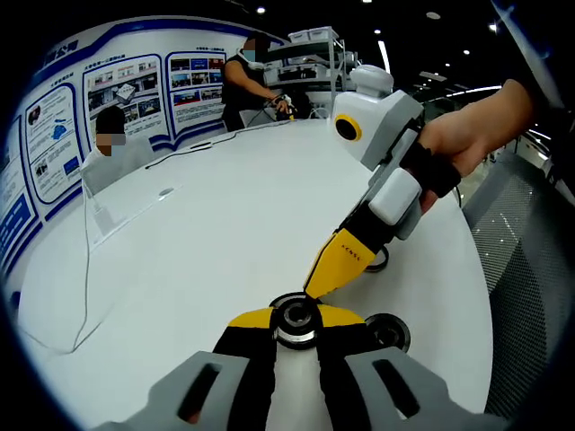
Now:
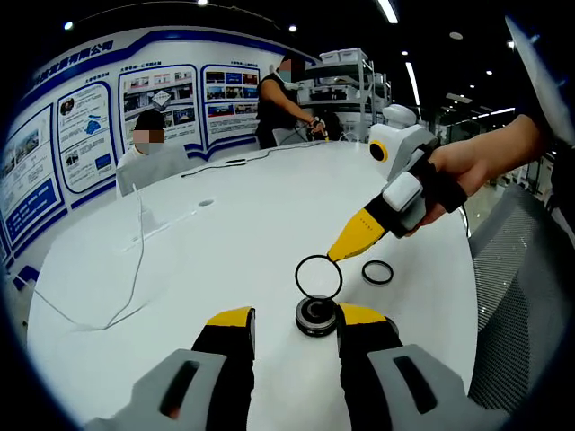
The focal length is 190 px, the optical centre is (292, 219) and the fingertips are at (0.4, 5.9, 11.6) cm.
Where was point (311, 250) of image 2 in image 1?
[283, 242]
